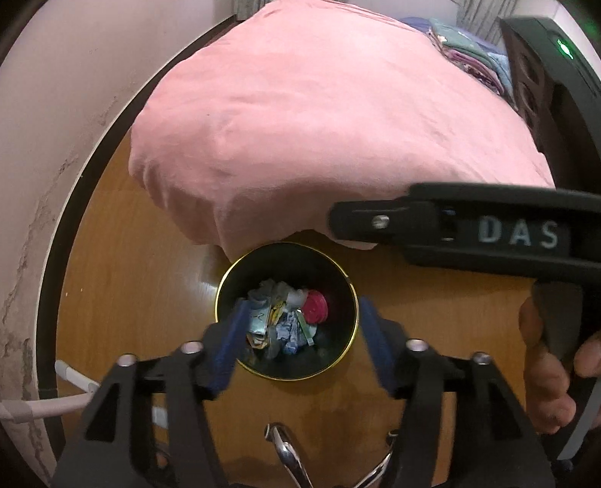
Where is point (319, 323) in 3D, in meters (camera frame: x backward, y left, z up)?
(-0.538, -0.046, -0.191)

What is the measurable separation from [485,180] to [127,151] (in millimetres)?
1197

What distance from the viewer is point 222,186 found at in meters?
0.287

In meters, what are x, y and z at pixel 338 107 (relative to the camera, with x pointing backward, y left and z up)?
(-0.345, -0.065, 0.231)

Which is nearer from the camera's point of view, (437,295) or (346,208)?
(346,208)

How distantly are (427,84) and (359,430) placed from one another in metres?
1.068

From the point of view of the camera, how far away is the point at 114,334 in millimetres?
493

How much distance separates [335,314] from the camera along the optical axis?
1.612 feet

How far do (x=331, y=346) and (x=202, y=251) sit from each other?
1.441 feet

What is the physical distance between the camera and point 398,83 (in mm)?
469

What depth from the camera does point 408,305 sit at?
0.650 meters

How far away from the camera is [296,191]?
0.290 meters

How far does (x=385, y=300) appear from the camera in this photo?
25.47 inches

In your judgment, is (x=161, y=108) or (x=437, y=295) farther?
(x=437, y=295)

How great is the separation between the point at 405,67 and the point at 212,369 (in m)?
0.885

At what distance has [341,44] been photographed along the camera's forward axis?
524 millimetres

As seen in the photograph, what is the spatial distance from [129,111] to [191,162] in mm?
977

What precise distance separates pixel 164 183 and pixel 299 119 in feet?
0.734

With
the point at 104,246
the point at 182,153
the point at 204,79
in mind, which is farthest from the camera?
the point at 104,246

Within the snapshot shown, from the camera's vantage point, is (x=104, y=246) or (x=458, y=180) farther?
(x=104, y=246)

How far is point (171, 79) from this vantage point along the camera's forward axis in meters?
0.313

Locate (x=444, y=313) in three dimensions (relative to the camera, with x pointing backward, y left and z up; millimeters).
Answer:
(-651, -483, -234)

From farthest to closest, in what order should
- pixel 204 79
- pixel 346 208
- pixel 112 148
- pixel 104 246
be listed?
1. pixel 112 148
2. pixel 104 246
3. pixel 204 79
4. pixel 346 208
